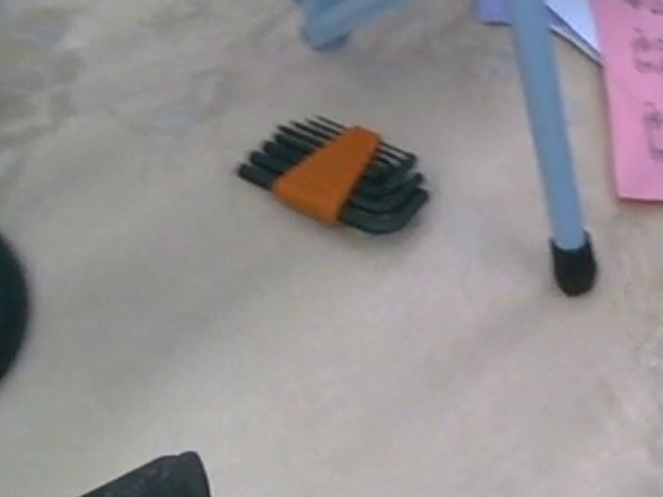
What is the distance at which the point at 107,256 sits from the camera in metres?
0.406

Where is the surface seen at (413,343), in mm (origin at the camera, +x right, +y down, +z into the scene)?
(34, 39, 383)

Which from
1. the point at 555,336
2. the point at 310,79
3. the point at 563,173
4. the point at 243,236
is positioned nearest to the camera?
the point at 563,173

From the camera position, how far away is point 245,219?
415 millimetres

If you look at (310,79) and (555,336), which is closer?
(555,336)

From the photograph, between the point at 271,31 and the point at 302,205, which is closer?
the point at 302,205

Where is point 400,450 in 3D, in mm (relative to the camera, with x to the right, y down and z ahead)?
(26, 77, 359)

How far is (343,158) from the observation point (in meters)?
0.416

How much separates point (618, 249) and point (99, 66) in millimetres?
247

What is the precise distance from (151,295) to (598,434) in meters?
0.187

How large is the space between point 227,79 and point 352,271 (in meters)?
0.115

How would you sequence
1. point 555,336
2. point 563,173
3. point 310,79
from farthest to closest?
point 310,79 → point 555,336 → point 563,173

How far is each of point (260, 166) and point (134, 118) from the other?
0.202ft

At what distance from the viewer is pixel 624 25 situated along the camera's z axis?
18.44 inches

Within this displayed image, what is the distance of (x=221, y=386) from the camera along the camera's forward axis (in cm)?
37.5

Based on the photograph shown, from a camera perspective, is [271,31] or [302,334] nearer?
[302,334]

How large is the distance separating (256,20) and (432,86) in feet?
0.296

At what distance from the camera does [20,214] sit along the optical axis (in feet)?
1.367

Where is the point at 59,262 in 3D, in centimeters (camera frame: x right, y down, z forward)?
(-10.5, 0.7, 40.5)

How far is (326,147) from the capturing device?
0.421 metres

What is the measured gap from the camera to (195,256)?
40.6 cm

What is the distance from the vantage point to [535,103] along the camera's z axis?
33.6cm

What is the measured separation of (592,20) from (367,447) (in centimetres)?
25.1
